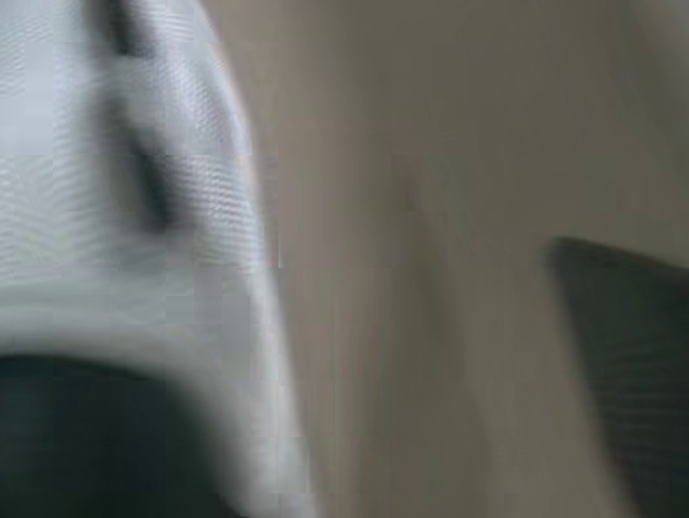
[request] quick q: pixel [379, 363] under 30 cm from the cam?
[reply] Yes.
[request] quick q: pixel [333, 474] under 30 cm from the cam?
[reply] Yes.
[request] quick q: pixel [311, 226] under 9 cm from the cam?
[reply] No.
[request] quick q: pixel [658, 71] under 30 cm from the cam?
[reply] Yes.
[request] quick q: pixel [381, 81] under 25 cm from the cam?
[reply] Yes.
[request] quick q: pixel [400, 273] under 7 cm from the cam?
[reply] No.
